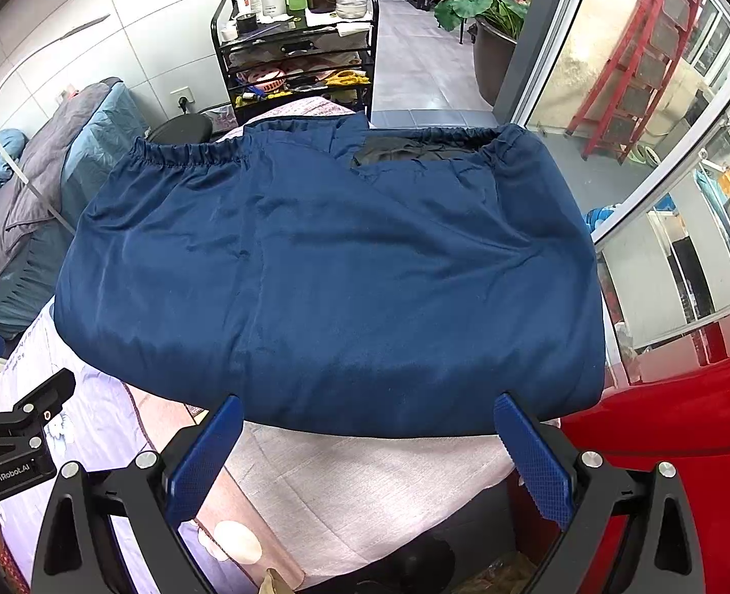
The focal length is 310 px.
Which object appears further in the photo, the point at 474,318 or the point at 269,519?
the point at 269,519

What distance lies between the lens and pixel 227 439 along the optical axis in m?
0.09

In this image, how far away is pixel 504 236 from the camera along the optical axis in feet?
0.67

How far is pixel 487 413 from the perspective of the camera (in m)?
0.18

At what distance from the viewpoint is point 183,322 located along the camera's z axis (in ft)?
0.64

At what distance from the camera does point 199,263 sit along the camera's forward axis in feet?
0.71

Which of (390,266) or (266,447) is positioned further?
(266,447)

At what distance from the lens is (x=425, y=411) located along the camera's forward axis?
17.8 cm

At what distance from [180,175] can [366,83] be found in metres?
0.48

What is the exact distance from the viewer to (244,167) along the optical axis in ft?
0.82

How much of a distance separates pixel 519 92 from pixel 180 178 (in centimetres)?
144.8

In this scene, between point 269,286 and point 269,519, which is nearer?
point 269,286

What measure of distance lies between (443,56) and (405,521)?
7.728 feet

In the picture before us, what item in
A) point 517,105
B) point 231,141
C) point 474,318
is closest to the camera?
point 474,318

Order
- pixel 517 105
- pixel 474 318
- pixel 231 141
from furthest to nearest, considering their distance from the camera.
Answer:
pixel 517 105 > pixel 231 141 > pixel 474 318

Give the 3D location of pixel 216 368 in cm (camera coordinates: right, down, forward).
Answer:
(-9.6, 4.6, 18.4)

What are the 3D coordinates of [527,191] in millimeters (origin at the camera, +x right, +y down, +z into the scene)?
(119, -78, 201)

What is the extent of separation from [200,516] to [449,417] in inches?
13.06

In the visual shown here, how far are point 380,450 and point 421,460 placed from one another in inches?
1.82

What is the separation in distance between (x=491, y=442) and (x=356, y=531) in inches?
7.21

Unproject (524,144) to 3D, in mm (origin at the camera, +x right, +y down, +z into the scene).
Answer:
(124, -120, 201)

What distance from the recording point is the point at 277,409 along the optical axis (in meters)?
0.19

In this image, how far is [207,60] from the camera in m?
0.87
